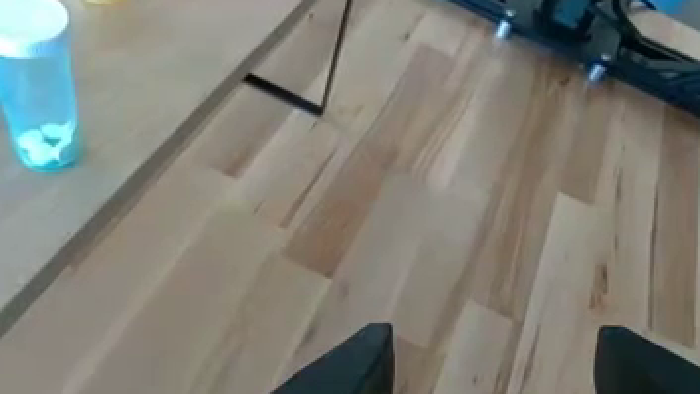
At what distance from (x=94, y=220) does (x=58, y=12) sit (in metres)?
0.072

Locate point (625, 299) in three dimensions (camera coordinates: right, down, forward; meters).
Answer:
(0.208, 0.077, 0.456)

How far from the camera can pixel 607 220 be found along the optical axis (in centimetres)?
50.8

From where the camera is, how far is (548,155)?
21.44 inches

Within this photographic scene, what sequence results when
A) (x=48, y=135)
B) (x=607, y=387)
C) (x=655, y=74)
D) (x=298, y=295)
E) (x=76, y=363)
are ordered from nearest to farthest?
(x=607, y=387)
(x=48, y=135)
(x=76, y=363)
(x=298, y=295)
(x=655, y=74)

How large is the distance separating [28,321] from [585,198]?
1.322 ft

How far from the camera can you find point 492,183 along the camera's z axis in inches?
20.03

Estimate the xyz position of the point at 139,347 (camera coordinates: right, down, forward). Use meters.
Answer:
(-0.114, 0.084, 0.371)

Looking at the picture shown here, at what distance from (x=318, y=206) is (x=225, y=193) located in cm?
6.3

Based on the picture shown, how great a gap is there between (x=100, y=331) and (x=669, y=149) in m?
0.507

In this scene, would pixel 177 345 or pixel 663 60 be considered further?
pixel 663 60

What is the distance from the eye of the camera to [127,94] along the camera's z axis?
0.289 metres

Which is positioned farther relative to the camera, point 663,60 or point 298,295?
point 663,60

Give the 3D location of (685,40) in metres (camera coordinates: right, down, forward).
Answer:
(0.365, -0.172, 0.666)

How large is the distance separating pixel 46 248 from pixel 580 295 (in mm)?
350

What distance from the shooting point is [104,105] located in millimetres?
282

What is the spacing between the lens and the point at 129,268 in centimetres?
40.2

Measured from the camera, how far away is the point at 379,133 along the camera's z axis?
1.708 feet

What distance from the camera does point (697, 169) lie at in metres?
0.576

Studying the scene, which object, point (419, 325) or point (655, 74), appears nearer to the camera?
point (419, 325)

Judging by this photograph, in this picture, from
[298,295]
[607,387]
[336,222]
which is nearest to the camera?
[607,387]

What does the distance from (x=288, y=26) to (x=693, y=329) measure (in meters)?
0.360

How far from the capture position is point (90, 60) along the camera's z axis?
298 millimetres
